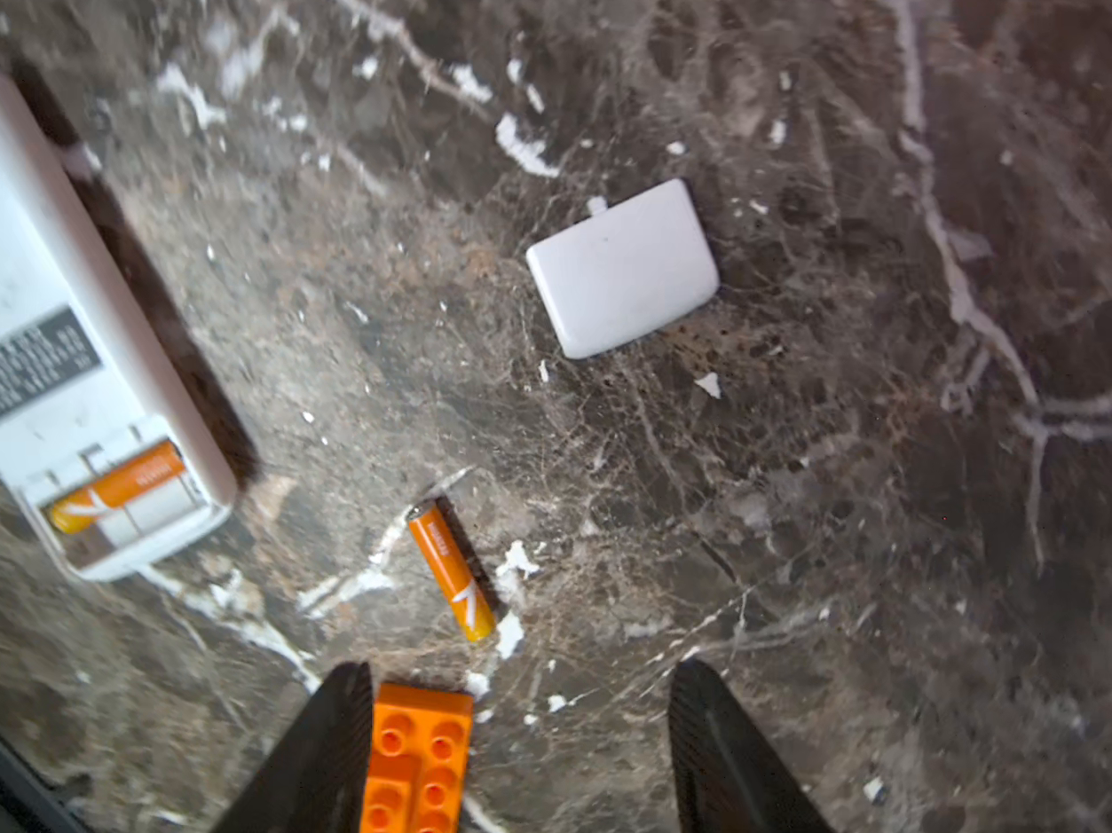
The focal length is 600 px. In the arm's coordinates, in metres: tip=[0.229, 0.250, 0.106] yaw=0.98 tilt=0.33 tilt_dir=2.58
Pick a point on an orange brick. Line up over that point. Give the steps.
Orange brick: pixel (413, 795)
Going straight down, the gripper lands at: (512, 485)
Error right in the image ≈ -0.031 m
Error up in the image ≈ -0.090 m
Image right, in the arm's axes = (cos(yaw), sin(yaw)) = (cos(0.98), sin(0.98)) = (0.557, 0.830)
Image up, in the arm's axes = (-sin(yaw), cos(yaw)) = (-0.830, 0.557)
Move = error right × image right + error up × image up = -0.031 × (0.557, 0.830) + (-0.090) × (-0.830, 0.557) = (0.057, -0.076) m
Target = tip + move = (0.229, 0.250) + (0.057, -0.076) = (0.286, 0.174) m
Distance to move = √(0.057² + (-0.076)²) = 0.095 m
Lined up before moving (within 0.02 m)? 0.095 ≥ 0.02, so no
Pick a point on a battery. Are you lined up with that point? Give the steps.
Battery: pixel (430, 529)
Going straight down, the gripper lands at: (512, 485)
Error right in the image ≈ -0.025 m
Error up in the image ≈ -0.009 m
Image right, in the arm's axes = (cos(yaw), sin(yaw)) = (cos(0.98), sin(0.98)) = (0.557, 0.830)
Image up, in the arm's axes = (-sin(yaw), cos(yaw)) = (-0.830, 0.557)
Move = error right × image right + error up × image up = -0.025 × (0.557, 0.830) + (-0.009) × (-0.830, 0.557) = (-0.006, -0.026) m
Target = tip + move = (0.229, 0.250) + (-0.006, -0.026) = (0.223, 0.224) m
Distance to move = √((-0.006)² + (-0.026)²) = 0.027 m
Lined up (within 0.02 m)? 0.027 ≥ 0.02, so no
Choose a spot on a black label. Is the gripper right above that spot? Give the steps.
Black label: pixel (46, 355)
Going straight down, the gripper lands at: (512, 485)
Error right in the image ≈ -0.125 m
Error up in the image ≈ 0.043 m
Image right, in the arm's axes = (cos(yaw), sin(yaw)) = (cos(0.98), sin(0.98)) = (0.557, 0.830)
Image up, in the arm's axes = (-sin(yaw), cos(yaw)) = (-0.830, 0.557)
Move = error right × image right + error up × image up = -0.125 × (0.557, 0.830) + 0.043 × (-0.830, 0.557) = (-0.105, -0.080) m
Target = tip + move = (0.229, 0.250) + (-0.105, -0.080) = (0.124, 0.170) m
Distance to move = √((-0.105)² + (-0.080)²) = 0.132 m
Lined up (within 0.02 m)? 0.132 ≥ 0.02, so no
